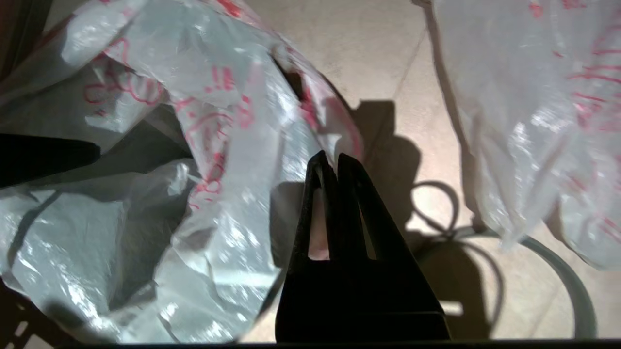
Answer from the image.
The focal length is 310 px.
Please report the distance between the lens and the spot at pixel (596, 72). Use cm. ~32.0 cm.
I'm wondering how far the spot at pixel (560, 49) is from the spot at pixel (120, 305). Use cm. ~47.8 cm.
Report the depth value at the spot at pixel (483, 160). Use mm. ~338 mm.
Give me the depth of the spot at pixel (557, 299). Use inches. ~16.3 in.
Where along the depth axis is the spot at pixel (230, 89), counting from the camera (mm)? ~199 mm.
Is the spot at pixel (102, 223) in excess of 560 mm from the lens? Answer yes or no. No.
